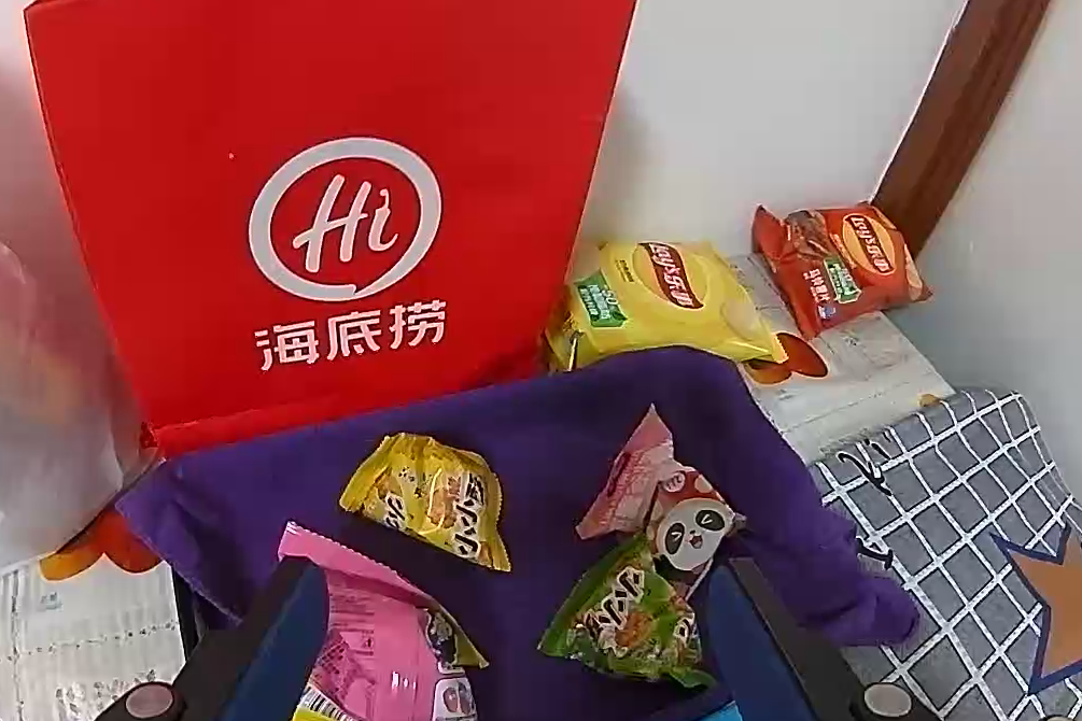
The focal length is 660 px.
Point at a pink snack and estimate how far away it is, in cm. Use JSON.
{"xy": [388, 695], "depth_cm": 23.0}
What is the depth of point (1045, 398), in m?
0.51
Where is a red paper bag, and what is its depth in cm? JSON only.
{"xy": [327, 152], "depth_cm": 23.8}
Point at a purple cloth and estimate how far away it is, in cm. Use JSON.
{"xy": [214, 511], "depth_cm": 31.3}
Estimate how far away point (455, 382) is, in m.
0.37
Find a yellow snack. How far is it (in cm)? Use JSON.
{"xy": [435, 492], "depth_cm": 31.7}
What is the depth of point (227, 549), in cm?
30.7
